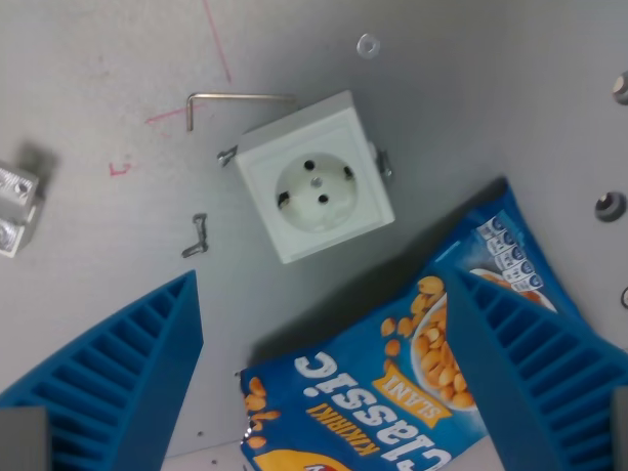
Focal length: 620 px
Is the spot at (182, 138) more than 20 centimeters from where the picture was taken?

yes

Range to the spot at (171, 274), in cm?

I'd estimate 37 centimeters.

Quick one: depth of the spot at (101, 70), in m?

The camera is 0.33 meters from the spot at (101, 70).

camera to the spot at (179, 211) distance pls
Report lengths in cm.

Depth: 36 centimeters.

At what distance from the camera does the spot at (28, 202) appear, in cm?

About 33 centimeters.

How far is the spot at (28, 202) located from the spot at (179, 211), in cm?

Somewhere around 8 centimeters.

